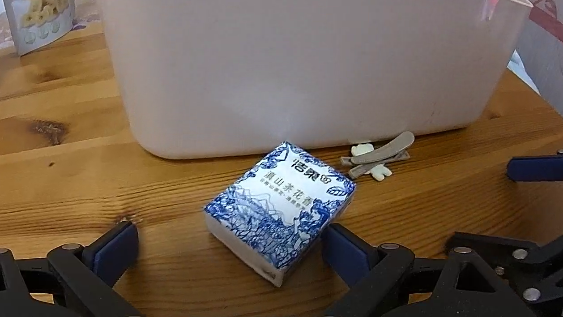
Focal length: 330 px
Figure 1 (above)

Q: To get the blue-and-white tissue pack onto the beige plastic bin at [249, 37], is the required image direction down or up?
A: up
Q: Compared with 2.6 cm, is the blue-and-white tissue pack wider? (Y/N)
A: Y
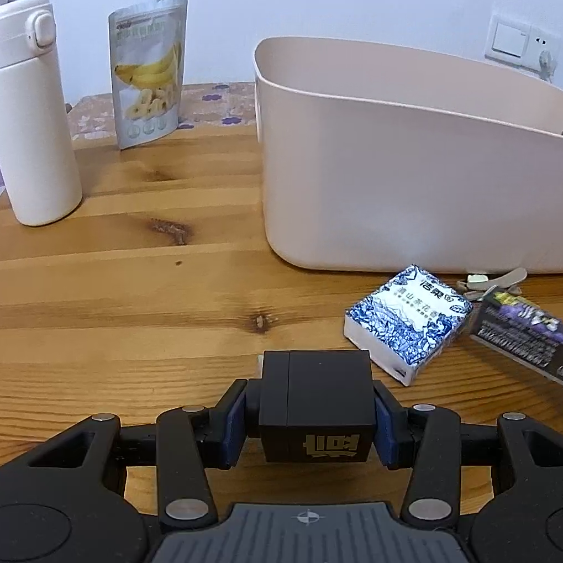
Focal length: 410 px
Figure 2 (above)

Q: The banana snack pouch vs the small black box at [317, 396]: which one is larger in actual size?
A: the banana snack pouch
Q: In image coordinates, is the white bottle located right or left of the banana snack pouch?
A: left
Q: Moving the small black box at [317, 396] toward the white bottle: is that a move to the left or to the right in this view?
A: left
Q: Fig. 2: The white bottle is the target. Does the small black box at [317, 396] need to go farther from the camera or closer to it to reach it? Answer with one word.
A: farther
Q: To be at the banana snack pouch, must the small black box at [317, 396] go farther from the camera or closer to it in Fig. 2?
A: farther
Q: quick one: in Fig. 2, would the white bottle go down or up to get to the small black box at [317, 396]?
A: down
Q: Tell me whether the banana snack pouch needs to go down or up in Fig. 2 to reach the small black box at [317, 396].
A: down
